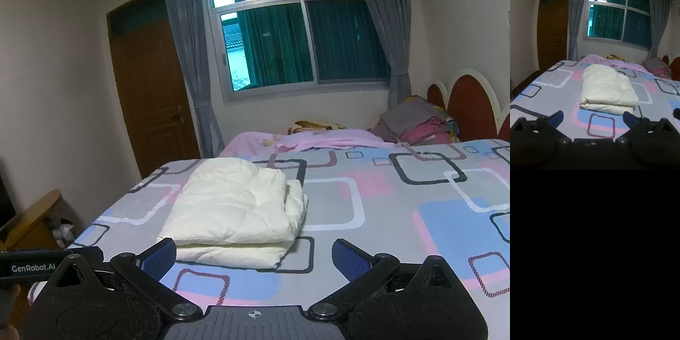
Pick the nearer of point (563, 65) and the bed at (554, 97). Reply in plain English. Of point (563, 65) and the bed at (554, 97), the lower depth value goes to the bed at (554, 97).
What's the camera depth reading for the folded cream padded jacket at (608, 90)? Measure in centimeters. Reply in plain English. The distance between the lens and the folded cream padded jacket at (608, 90) is 40 cm.
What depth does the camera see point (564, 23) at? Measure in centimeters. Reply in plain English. From where the picture was taken, point (564, 23) is about 173 cm away.
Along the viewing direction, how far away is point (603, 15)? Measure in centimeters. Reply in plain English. The estimated depth of point (603, 15) from the camera is 173 cm.
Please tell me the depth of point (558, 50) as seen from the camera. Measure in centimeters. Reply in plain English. From where the picture was taken, point (558, 50) is about 203 cm away.
